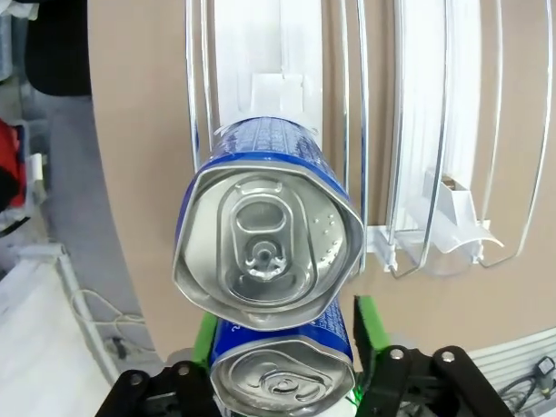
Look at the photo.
| the spot at pixel x=499, y=247/the spot at pixel x=407, y=357 farther from lens | The spot at pixel x=499, y=247 |
| depth to the spot at pixel x=477, y=243 | 8.4 inches |
| the spot at pixel x=290, y=72 depth | 7.5 inches |
| the spot at pixel x=347, y=64 distance from viewpoint | 7.6 inches |
| dist the spot at pixel x=477, y=243 to the spot at pixel x=407, y=357 | 6.3 inches |
| the spot at pixel x=153, y=20 range from camera | 7.1 inches |
